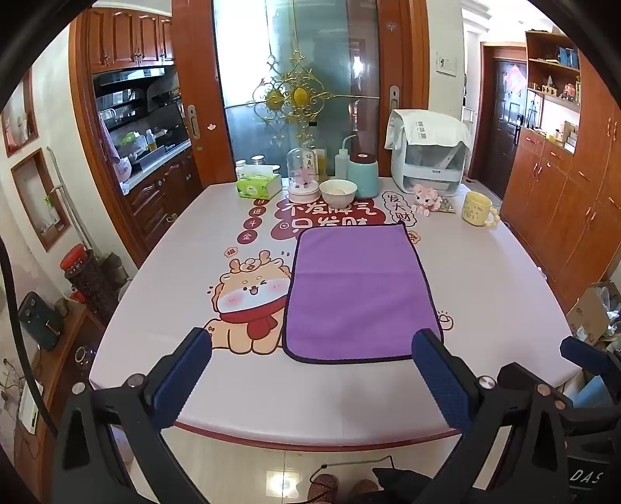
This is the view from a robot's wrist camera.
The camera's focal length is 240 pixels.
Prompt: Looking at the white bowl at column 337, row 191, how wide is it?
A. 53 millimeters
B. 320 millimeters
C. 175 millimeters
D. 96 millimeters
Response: D.

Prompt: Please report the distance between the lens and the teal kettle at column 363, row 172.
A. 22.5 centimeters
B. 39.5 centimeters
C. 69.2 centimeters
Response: C.

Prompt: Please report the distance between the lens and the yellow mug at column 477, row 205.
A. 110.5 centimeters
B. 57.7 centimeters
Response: B.

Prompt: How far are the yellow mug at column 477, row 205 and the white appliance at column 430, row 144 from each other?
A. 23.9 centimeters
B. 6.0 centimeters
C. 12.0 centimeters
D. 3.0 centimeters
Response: A.

